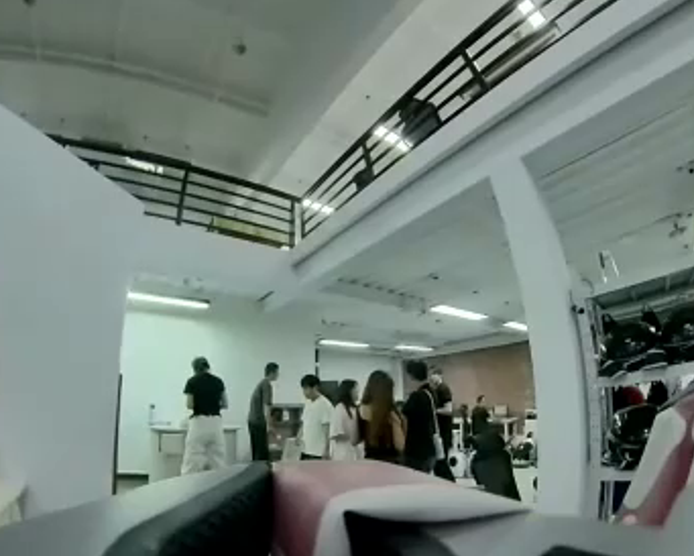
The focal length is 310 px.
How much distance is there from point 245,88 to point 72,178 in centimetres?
442.2

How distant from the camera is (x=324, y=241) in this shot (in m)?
3.092

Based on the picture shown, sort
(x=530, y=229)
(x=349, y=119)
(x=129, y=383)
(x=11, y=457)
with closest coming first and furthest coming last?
(x=11, y=457) < (x=530, y=229) < (x=129, y=383) < (x=349, y=119)

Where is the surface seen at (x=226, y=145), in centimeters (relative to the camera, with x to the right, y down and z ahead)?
(-228.6, -272.0, 565.5)

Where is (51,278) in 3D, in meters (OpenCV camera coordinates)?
(-1.202, -0.030, 0.909)

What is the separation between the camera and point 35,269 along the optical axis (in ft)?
2.836

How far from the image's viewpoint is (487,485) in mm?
1910

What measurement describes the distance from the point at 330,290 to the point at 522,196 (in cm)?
257.3

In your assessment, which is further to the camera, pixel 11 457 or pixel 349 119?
pixel 349 119

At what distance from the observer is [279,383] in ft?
14.082

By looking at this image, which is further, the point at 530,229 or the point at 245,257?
the point at 245,257

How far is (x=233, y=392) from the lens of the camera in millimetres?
3737

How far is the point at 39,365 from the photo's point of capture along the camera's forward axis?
0.788m

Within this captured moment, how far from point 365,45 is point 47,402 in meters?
4.389

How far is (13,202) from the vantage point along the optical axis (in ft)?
2.755

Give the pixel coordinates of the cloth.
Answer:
[306, 536]

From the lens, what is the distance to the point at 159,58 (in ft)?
12.015

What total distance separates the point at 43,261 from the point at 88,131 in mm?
5935
